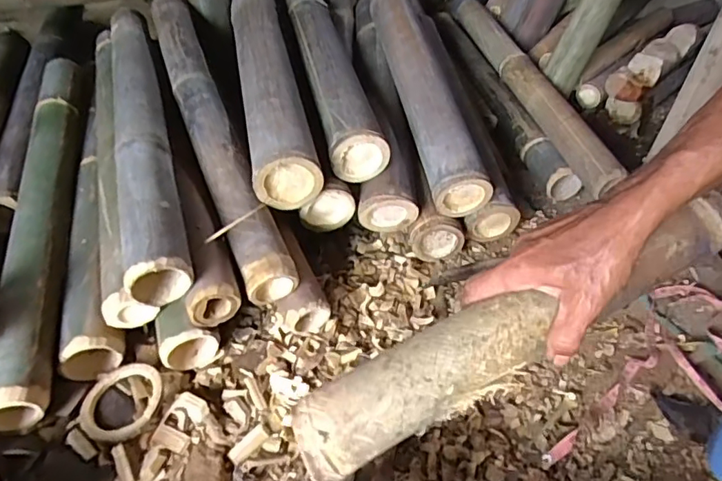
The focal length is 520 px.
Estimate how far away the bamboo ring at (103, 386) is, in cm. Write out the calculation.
Edges: (82, 403), (159, 403)
True span ≈ 8.1 cm
Apparent span = 159 - 82 = 77 px
Depth = focal length · true span / apparent span = 520 · 8.1 / 77 = 54.7 cm
